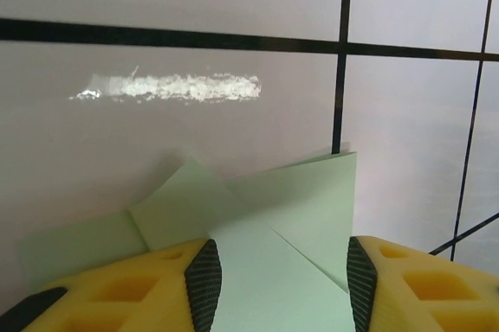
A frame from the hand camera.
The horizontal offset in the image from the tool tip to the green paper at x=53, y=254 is 5 cm left.
